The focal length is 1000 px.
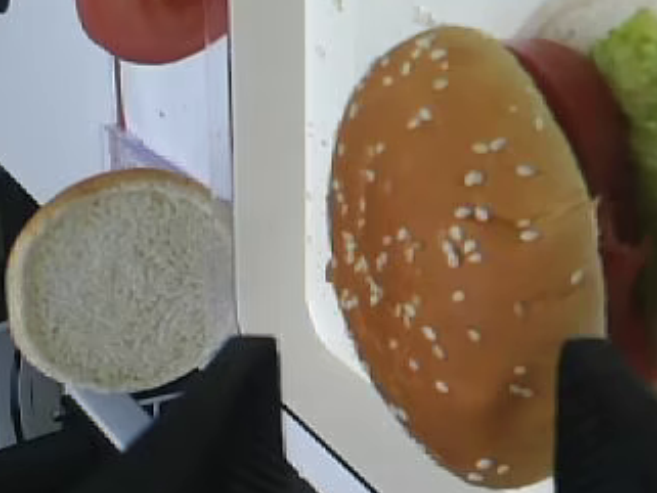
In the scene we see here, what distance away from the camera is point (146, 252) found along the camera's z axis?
1.254 feet

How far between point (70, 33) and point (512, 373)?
44.8cm

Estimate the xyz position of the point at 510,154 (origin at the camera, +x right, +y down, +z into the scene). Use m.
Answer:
(0.031, -0.016, 0.170)

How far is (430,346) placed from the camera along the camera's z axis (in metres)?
0.178

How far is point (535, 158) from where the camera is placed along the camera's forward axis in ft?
0.556

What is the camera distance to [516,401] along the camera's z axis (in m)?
0.175

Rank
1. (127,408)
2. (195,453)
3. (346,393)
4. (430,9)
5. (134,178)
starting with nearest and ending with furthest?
1. (195,453)
2. (430,9)
3. (346,393)
4. (134,178)
5. (127,408)

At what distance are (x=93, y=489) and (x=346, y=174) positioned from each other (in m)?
0.121

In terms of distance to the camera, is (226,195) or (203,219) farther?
(203,219)

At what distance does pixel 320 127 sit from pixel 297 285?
0.062m

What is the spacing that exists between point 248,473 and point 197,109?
1.124 feet

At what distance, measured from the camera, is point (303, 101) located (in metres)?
0.343

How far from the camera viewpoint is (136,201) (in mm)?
374

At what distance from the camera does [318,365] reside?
0.364 metres

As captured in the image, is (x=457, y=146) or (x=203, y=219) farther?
(x=203, y=219)

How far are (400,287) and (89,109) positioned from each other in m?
0.406

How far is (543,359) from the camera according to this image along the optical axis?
0.169 meters

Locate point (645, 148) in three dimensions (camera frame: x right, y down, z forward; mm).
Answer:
(63, -19, 192)

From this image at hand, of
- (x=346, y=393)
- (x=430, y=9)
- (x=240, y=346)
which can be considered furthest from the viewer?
(x=346, y=393)

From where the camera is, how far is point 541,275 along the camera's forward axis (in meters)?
0.165

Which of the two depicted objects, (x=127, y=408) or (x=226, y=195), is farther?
(x=127, y=408)

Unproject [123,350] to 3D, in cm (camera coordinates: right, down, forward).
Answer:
(-7.6, 3.8, 39.2)

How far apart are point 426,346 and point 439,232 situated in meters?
0.021
